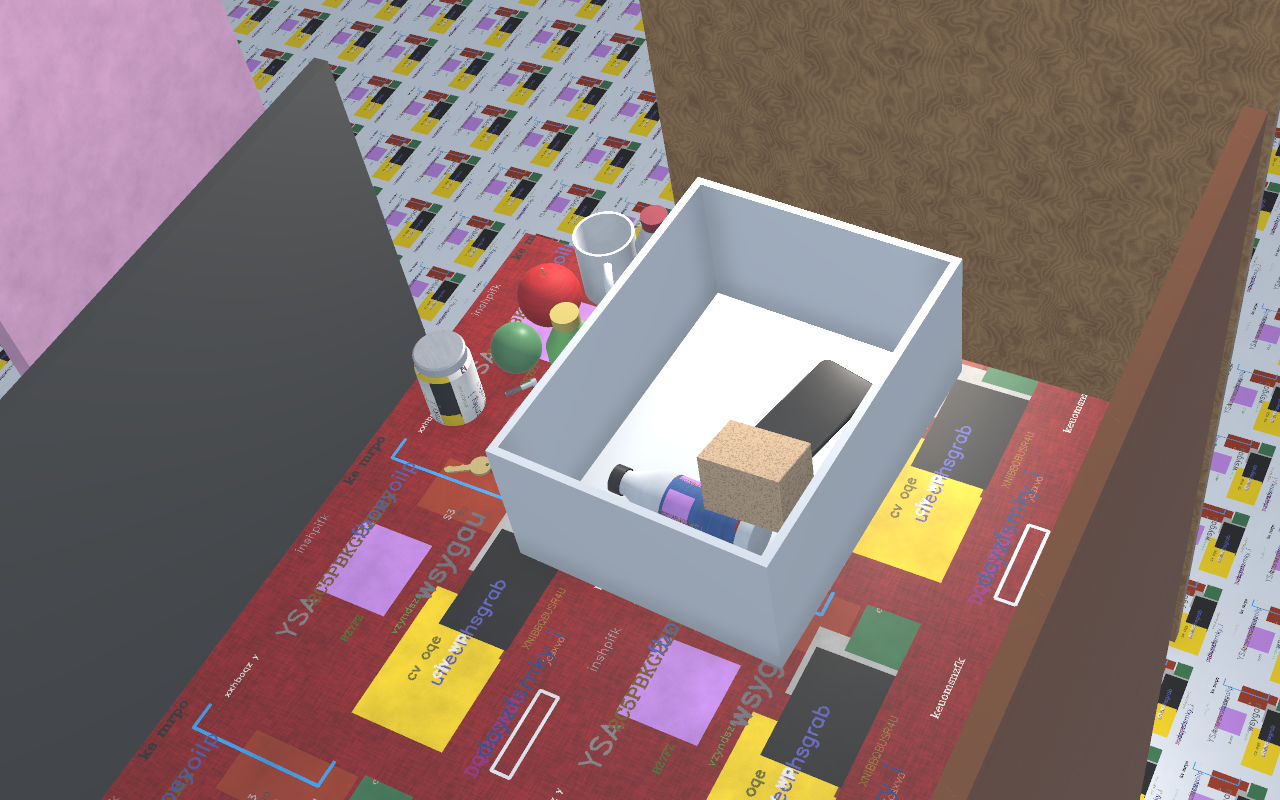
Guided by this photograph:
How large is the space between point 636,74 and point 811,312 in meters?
1.914

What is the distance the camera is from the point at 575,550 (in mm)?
1633

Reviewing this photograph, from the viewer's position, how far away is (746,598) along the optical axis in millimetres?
1514

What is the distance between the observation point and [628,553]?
157.6 cm

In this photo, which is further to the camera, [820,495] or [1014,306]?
[1014,306]

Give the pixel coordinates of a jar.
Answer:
(448, 378)

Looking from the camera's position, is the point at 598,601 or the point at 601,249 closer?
the point at 598,601

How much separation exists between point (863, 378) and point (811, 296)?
0.350ft

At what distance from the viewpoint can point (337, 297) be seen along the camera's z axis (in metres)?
2.114

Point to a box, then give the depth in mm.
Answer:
(754, 474), 1568 mm

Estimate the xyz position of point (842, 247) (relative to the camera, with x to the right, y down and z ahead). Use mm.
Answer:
(206, -155, 1718)

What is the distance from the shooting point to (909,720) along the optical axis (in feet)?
5.013

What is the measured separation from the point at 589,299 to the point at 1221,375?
2.658 ft

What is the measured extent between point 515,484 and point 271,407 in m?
0.572

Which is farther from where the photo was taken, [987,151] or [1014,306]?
[1014,306]

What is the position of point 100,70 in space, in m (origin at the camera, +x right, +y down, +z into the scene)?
(-0.967, -0.591, 3.026)

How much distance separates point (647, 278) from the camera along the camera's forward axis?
1.731 meters

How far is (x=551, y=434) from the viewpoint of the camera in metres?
1.663

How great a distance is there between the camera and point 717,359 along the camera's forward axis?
183.1cm
